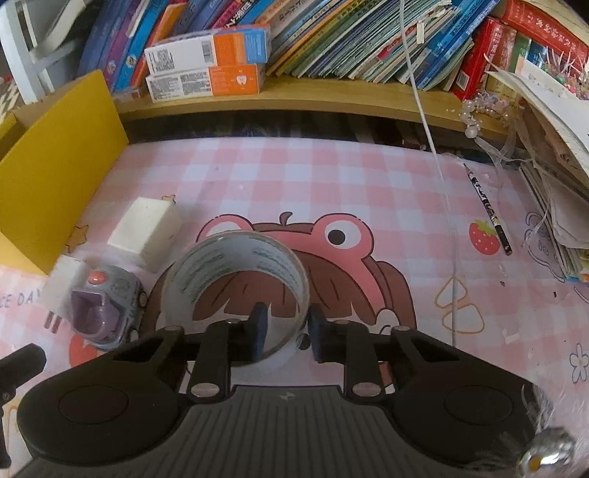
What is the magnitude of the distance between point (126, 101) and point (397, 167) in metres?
0.370

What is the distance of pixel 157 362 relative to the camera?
6.3 cm

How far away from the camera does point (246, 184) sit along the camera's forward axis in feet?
0.821

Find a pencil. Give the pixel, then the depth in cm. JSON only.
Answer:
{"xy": [487, 210], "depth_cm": 22.4}

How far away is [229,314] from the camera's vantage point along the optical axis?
0.180 m

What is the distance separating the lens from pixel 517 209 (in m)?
0.228

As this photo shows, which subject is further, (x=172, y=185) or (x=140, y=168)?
(x=140, y=168)

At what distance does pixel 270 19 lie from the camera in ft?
0.807

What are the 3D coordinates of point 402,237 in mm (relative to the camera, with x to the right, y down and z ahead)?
(96, -7, 212)

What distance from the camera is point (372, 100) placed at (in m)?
0.275

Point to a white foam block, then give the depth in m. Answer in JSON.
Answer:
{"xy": [147, 228], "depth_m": 0.189}

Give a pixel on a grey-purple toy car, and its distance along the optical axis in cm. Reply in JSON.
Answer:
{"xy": [106, 309], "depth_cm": 14.0}

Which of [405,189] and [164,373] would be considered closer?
[164,373]

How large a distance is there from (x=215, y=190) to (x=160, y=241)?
78mm

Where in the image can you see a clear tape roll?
(235, 265)

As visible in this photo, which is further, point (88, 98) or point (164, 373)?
point (88, 98)

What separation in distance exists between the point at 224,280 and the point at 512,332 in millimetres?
234

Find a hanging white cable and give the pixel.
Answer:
[421, 111]

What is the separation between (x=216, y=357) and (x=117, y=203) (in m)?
0.247

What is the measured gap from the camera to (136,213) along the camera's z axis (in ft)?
0.652

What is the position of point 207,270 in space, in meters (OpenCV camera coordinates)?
(-0.051, 0.016, 0.174)

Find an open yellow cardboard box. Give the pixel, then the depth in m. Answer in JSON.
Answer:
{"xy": [55, 166], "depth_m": 0.191}

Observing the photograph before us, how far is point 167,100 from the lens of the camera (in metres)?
0.291
